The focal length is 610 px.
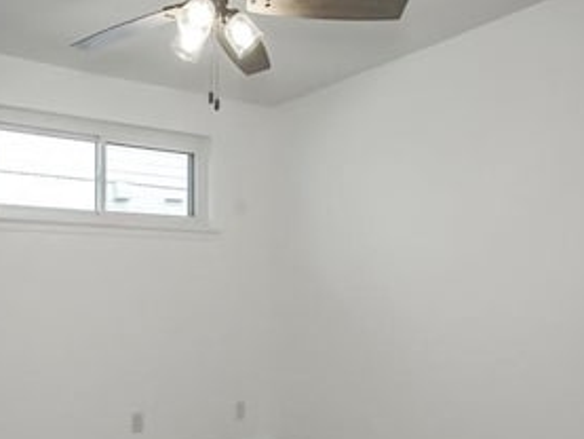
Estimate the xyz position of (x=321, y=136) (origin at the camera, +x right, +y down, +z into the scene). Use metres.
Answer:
(0.17, -0.52, 4.06)

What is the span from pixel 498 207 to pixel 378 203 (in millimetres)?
778

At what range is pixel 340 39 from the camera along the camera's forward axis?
3.26 meters

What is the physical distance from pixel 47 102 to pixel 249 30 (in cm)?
187

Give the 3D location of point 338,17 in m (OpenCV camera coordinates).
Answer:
(0.15, -0.68, 2.19)

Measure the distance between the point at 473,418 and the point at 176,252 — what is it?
203cm

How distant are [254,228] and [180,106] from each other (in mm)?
970

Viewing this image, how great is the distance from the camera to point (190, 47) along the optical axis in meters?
2.08

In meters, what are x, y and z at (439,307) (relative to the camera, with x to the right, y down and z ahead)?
(0.76, 0.47, 3.24)

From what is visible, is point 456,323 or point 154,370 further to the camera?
point 154,370

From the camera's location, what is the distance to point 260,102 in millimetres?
4363

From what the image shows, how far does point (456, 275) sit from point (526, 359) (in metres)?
0.54

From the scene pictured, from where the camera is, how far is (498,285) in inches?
118

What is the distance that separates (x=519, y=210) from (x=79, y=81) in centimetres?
254

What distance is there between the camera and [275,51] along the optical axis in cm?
342

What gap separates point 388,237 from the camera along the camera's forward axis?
3558 millimetres

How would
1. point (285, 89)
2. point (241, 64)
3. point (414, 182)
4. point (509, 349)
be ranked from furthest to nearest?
point (285, 89), point (414, 182), point (509, 349), point (241, 64)

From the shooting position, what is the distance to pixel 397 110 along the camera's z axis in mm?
3579

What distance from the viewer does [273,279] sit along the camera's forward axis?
171 inches

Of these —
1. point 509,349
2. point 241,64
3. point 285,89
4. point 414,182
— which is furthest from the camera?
point 285,89

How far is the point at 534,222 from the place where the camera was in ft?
9.45

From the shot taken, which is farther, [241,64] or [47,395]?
[47,395]

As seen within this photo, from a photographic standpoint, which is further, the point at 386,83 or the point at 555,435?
the point at 386,83
